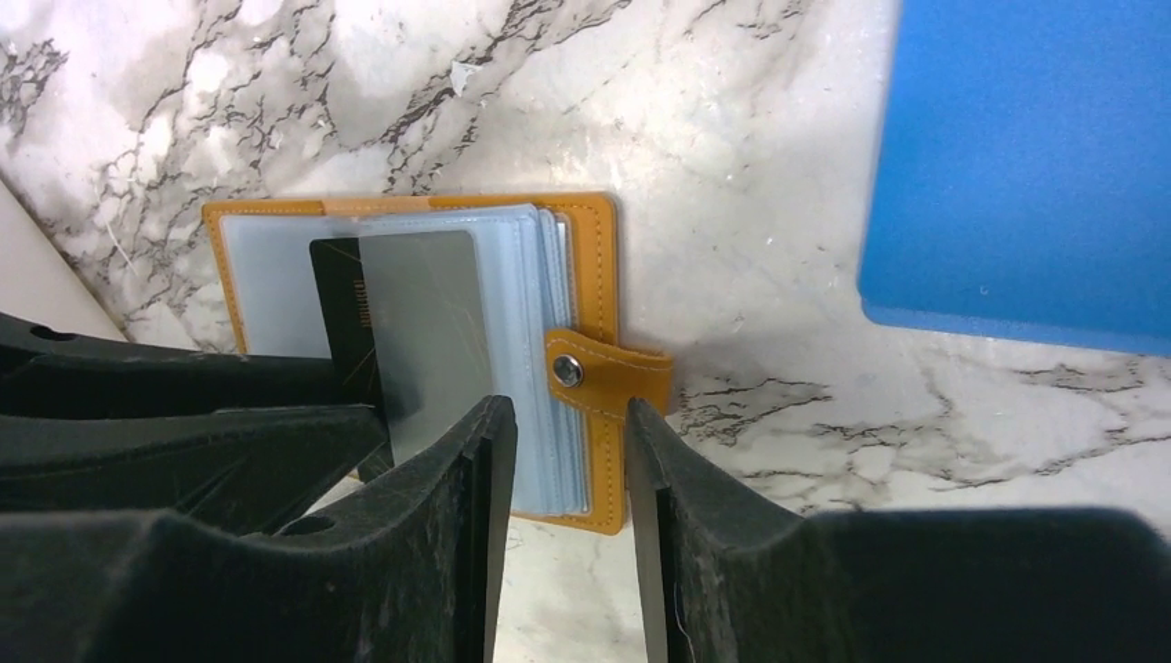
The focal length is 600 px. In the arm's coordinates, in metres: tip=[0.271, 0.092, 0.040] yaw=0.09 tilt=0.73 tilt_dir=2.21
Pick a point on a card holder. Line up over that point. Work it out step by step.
Card holder: at (623, 373)
Spot straight below the gripper: (600, 385)
Gap right in the picture ≈ 0.006 m
Gap up in the picture ≈ 0.004 m
Picture right, in the arm's axes = (cos(yaw), sin(yaw)) = (cos(0.09), sin(0.09)) = (0.996, 0.090)
Picture up, in the arm's axes = (-sin(yaw), cos(yaw)) = (-0.090, 0.996)
Move = gap right · picture right + gap up · picture up = 0.006 · (0.996, 0.090) + 0.004 · (-0.090, 0.996) = (0.006, 0.005) m
New position = tip + move = (0.271, 0.092) + (0.006, 0.005) = (0.277, 0.097) m
Length of the move = √(0.006² + 0.005²) = 0.008 m
Lined up to begin with (within 0.02 m)? 0.008 < 0.02, so yes
